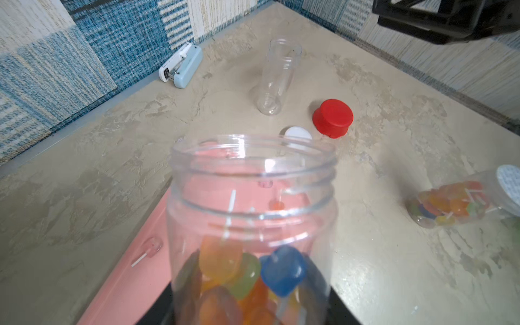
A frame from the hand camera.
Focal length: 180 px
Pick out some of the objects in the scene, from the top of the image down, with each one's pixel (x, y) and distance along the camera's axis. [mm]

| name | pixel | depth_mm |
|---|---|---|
| stapler | [181, 67] | 360 |
| red plastic cap | [333, 119] | 335 |
| white round lid | [295, 131] | 336 |
| orange candy | [436, 198] | 260 |
| orange candy | [459, 207] | 236 |
| pink tray | [128, 292] | 218 |

